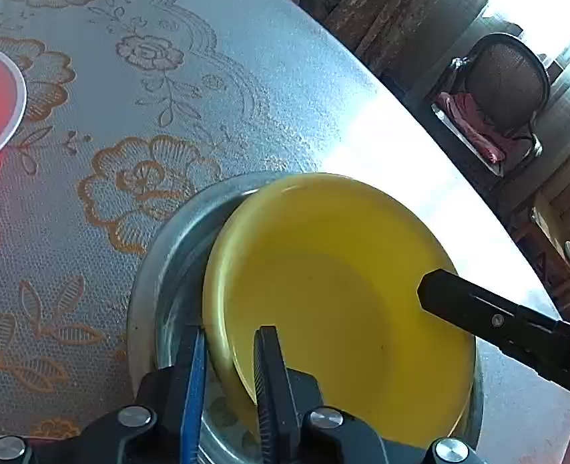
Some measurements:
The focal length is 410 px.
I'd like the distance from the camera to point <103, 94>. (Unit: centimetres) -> 25.4 centimetres.
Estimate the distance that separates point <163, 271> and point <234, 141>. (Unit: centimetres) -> 16.2 centimetres.
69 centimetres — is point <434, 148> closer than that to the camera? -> Yep.
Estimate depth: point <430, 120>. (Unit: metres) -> 1.672 metres.
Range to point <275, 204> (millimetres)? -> 154 millimetres.
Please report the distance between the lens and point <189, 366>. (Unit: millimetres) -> 95 millimetres.
